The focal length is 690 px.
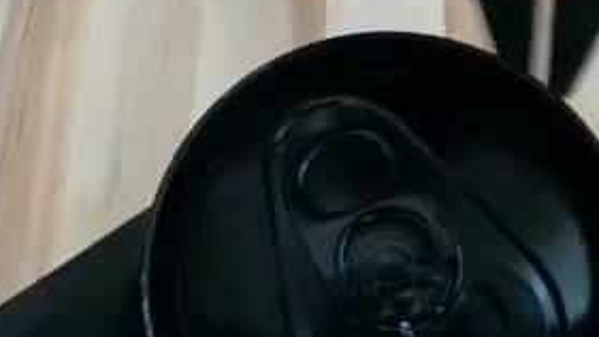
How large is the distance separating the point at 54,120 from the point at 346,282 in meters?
0.204

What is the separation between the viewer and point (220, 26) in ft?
0.848

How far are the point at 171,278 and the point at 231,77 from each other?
0.179 metres

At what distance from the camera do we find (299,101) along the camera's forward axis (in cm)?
8.2

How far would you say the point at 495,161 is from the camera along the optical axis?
78 mm

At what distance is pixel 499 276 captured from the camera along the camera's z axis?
7.5 cm

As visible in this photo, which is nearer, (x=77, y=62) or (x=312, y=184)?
(x=312, y=184)

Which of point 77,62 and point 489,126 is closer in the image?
point 489,126

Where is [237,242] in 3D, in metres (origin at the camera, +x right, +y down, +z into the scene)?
(-0.007, 0.008, 0.080)

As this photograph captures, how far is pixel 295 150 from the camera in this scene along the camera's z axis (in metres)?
0.080

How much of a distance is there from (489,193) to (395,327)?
0.018 metres

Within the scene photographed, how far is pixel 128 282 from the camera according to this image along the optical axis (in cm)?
7.8

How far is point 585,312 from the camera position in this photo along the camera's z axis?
0.074 metres

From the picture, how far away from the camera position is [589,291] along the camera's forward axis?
0.245 ft

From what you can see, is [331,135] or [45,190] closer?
[331,135]

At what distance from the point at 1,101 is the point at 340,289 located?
21.9 centimetres

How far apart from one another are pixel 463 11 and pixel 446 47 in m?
0.181

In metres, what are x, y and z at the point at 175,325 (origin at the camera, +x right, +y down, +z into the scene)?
(-0.013, 0.017, 0.078)

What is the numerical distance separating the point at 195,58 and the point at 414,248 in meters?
0.193

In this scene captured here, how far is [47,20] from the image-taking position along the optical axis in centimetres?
26.6

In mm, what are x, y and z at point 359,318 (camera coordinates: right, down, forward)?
(7, 16, 76)
